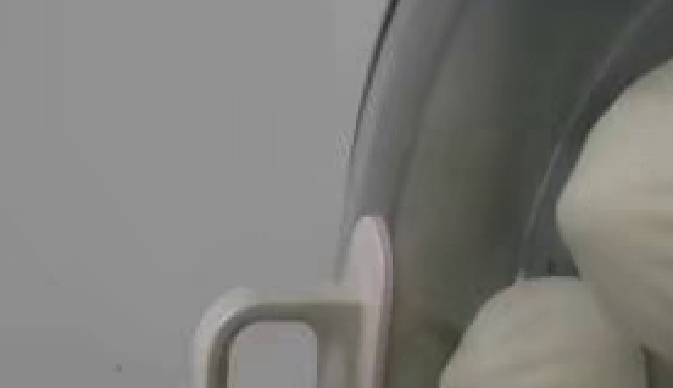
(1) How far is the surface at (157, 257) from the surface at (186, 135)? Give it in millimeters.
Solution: Estimated: 84 millimeters.
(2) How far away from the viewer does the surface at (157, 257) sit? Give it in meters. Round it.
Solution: That's 0.53 meters.
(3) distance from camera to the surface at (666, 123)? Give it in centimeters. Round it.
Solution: About 21 centimeters.
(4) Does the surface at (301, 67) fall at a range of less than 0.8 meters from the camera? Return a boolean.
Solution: true
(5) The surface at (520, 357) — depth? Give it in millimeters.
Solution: It's about 271 millimeters away.
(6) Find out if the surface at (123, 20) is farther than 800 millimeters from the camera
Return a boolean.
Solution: false
